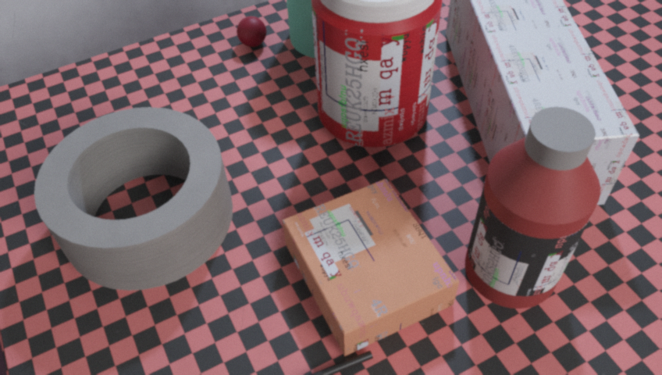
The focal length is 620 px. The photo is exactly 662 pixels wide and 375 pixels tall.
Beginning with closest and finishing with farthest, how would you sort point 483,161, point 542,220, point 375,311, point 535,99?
point 542,220 < point 375,311 < point 535,99 < point 483,161

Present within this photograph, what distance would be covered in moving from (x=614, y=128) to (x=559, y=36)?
9.0 centimetres

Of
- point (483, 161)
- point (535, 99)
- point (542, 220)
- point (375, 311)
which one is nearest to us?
point (542, 220)

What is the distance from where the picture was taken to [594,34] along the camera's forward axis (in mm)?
535

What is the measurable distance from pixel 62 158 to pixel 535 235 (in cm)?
29.0

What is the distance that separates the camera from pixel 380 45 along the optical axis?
1.243 ft

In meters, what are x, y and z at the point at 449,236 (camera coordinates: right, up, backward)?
(0.078, -0.032, -0.406)

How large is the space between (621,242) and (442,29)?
245 mm

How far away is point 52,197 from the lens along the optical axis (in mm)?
374

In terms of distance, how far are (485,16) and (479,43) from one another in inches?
0.79

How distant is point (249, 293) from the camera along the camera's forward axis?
1.257 ft

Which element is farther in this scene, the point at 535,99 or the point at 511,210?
the point at 535,99

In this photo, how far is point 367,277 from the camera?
35.4 centimetres

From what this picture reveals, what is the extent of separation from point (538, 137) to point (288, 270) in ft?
0.587

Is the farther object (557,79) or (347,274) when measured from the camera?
(557,79)

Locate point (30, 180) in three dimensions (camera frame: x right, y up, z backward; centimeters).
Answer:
(-21.8, 0.5, -44.7)

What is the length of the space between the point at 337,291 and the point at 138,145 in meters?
0.177

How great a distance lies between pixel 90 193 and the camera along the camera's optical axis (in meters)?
0.416

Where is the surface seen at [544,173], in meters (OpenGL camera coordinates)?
(0.103, 0.007, -0.298)

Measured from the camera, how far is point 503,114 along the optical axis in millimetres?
405

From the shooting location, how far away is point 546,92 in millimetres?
391

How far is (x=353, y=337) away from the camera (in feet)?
1.118

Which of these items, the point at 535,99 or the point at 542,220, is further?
the point at 535,99
